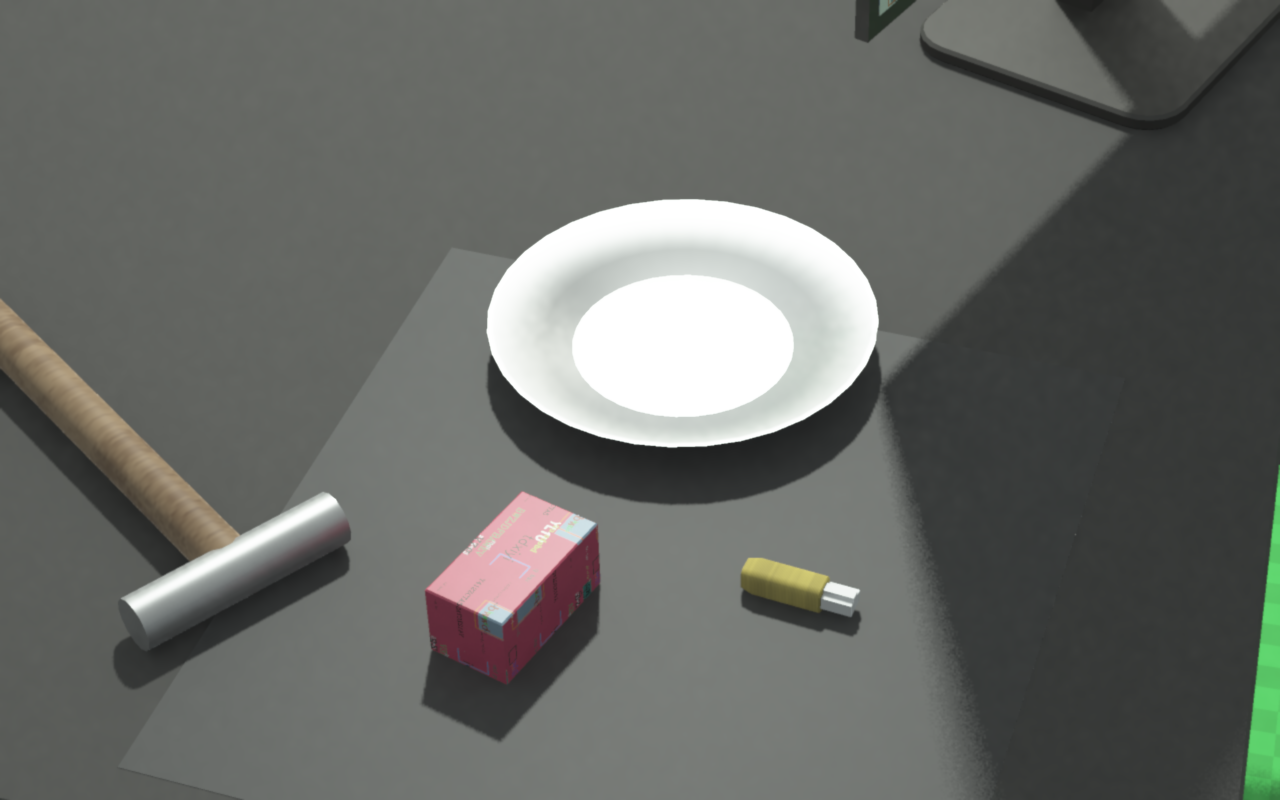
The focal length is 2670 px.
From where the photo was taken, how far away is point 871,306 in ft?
4.456

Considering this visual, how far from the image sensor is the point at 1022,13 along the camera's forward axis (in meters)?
1.583

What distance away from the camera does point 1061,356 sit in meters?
1.359

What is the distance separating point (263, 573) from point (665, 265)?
0.991 ft

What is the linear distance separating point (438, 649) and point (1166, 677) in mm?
327

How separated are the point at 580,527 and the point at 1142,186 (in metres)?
0.431

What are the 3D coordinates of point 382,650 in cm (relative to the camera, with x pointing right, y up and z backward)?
(-11.7, -11.4, -121.4)

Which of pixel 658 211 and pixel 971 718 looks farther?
pixel 658 211

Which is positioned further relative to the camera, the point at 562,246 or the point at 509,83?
the point at 509,83

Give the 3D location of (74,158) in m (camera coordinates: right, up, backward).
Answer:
(-0.321, 0.137, -1.512)

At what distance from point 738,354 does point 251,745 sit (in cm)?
33.9

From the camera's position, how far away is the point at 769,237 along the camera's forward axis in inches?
55.61

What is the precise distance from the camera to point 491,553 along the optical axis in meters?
1.204

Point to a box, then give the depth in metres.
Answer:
(513, 587), 1.187 metres

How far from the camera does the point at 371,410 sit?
1.340 metres

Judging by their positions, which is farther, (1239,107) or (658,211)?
(1239,107)

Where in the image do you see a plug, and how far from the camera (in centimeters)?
(797, 587), 121.9 centimeters

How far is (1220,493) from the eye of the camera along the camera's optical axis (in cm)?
127.9

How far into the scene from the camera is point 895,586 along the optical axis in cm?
123.7
